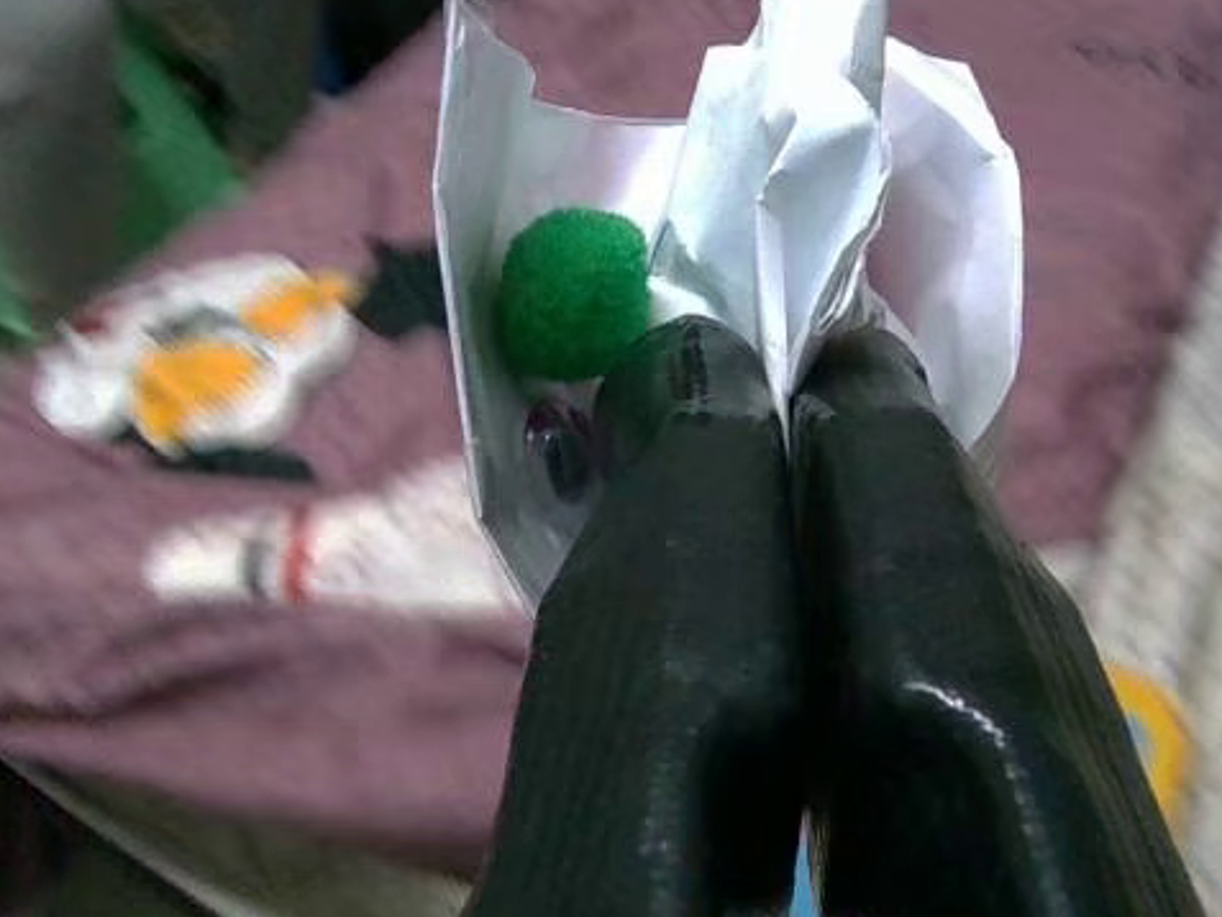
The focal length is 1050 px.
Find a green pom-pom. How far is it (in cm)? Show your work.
Location: (575, 270)
Opposite edges: (572, 208), (572, 380)
Size in pixels = 380 - 208 = 172 px
True size ≈ 1.8 cm
Distance = focal length · true size / size in pixels = 1050 · 1.8 / 172 = 11.0 cm
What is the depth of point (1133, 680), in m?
0.38
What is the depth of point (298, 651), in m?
0.41
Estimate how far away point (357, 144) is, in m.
0.79
